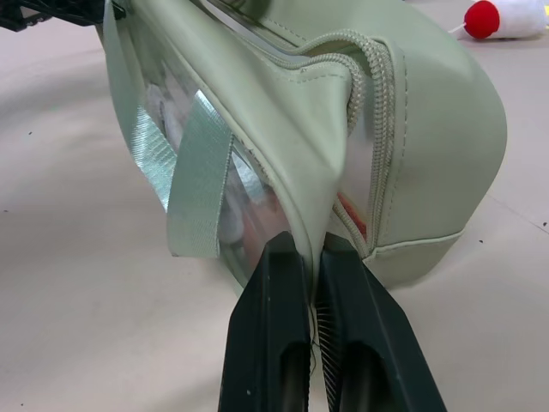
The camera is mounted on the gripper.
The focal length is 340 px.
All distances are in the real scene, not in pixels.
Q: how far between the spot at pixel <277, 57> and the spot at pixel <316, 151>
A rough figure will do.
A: About 4 cm, straight-line.
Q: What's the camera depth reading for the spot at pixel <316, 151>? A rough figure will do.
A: Maybe 9 cm.
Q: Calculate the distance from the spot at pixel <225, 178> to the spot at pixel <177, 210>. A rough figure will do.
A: Roughly 3 cm in a straight line.
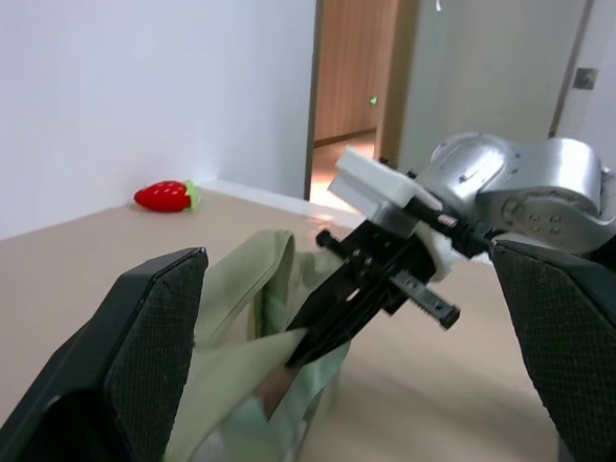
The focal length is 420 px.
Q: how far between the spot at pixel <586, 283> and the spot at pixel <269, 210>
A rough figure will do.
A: About 78 cm, straight-line.
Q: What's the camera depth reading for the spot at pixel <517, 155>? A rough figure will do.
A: Maybe 27 cm.
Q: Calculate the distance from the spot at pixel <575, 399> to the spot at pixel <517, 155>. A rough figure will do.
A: Roughly 23 cm in a straight line.
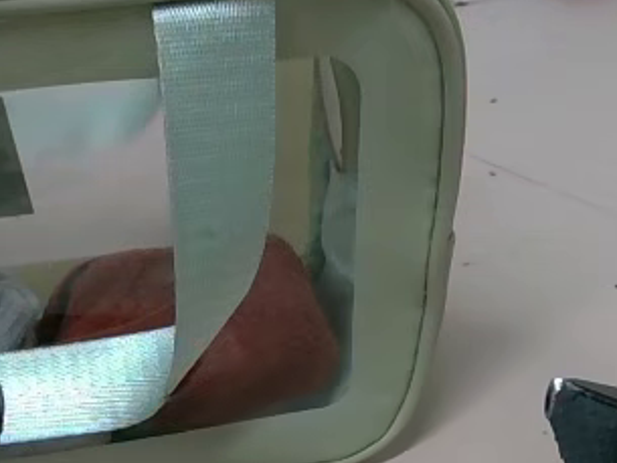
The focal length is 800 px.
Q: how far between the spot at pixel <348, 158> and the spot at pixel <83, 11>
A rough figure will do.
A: About 7 cm, straight-line.
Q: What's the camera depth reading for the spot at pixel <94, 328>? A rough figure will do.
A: Maybe 21 cm.
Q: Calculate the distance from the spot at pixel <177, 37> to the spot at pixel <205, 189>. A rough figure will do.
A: Roughly 3 cm in a straight line.
